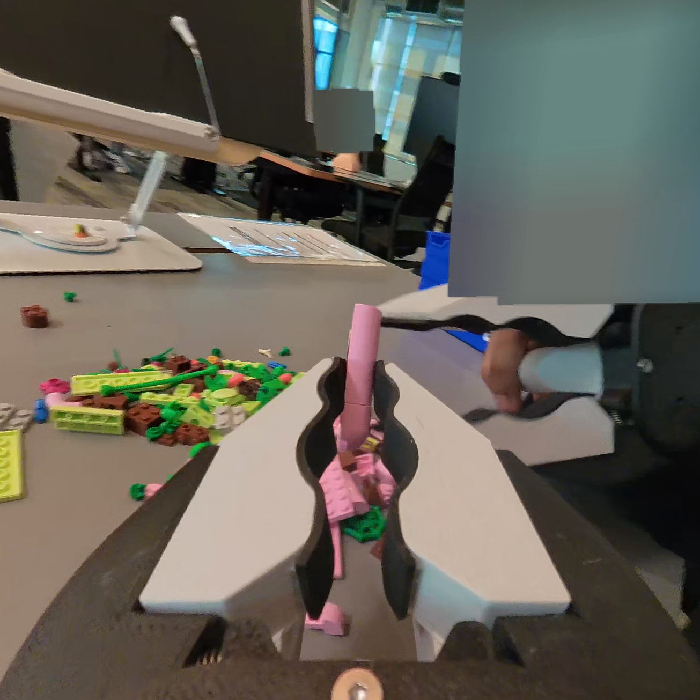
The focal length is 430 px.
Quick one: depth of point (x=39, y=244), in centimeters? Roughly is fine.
45 cm.

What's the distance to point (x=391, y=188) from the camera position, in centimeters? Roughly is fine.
278 cm.

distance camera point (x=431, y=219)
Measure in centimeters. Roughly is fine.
263 cm.

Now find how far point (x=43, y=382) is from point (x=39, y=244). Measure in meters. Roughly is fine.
0.25 m.

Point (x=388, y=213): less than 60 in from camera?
No.

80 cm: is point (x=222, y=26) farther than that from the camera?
No.

